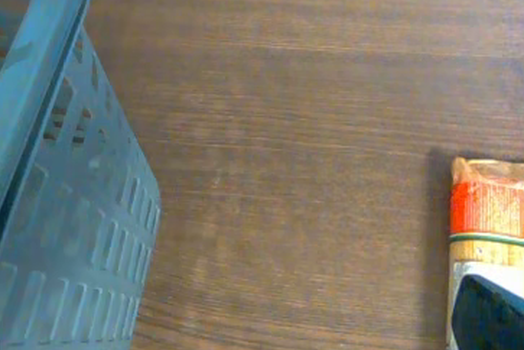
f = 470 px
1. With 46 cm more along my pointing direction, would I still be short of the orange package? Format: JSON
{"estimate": false}
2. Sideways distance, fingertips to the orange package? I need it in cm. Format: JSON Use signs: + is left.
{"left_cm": -21.1}
